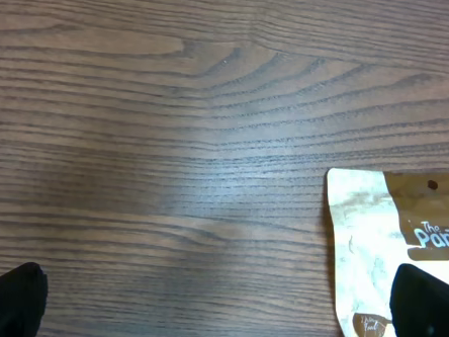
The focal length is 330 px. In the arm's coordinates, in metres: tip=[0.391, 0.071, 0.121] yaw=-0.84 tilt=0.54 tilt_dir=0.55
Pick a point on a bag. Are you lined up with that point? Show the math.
Bag: at (448, 224)
Spot straight below the gripper: (193, 230)
Offset right in the image ≈ 0.177 m
Offset up in the image ≈ 0.005 m
Image right, in the arm's axes = (cos(yaw), sin(yaw)) = (cos(-0.84), sin(-0.84)) = (0.667, -0.745)
Image up, in the arm's axes = (-sin(yaw), cos(yaw)) = (0.745, 0.667)
Move = offset right × image right + offset up × image up = 0.177 × (0.667, -0.745) + 0.005 × (0.745, 0.667) = (0.122, -0.129) m
Goal = tip + move = (0.391, 0.071) + (0.122, -0.129) = (0.513, -0.058) m
Length of the move = √(0.122² + (-0.129)²) = 0.178 m
Lined up (within 0.02 m)? 0.178 ≥ 0.02, so no
